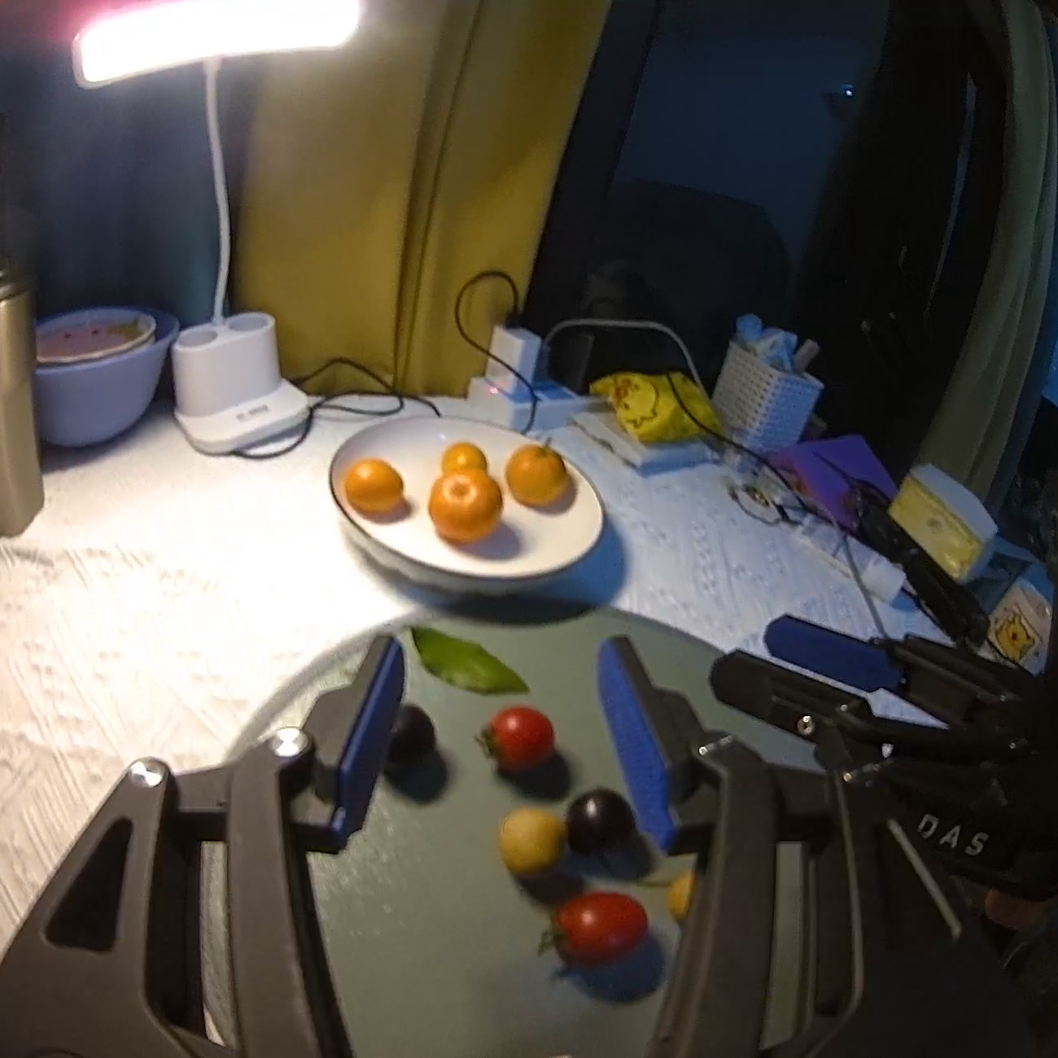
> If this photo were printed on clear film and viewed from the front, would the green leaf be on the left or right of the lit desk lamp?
Right.
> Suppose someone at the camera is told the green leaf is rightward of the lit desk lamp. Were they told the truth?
Yes.
